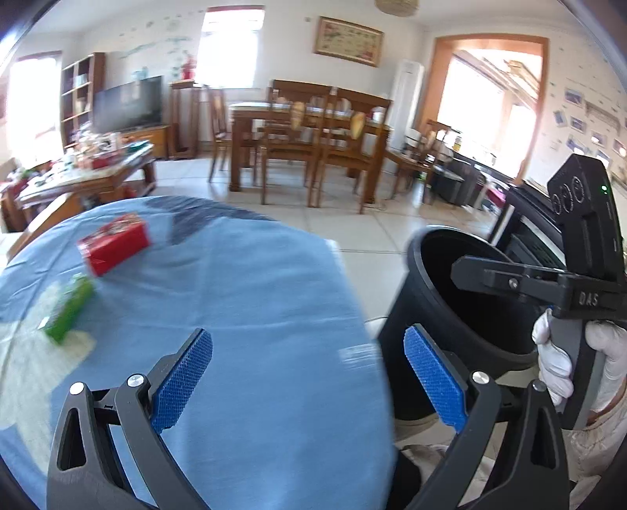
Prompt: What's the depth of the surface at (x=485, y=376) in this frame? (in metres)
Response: 0.062

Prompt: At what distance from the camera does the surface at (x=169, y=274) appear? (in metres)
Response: 0.217

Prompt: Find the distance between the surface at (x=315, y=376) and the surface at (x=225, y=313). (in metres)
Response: 0.091

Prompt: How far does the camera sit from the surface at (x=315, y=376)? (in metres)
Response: 0.161

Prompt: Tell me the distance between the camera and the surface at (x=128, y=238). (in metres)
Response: 0.218

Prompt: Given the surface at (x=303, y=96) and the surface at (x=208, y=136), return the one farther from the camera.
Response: surface at (x=208, y=136)

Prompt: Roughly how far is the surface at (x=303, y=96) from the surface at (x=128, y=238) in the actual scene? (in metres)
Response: 1.613

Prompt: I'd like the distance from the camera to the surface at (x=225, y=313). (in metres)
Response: 0.194

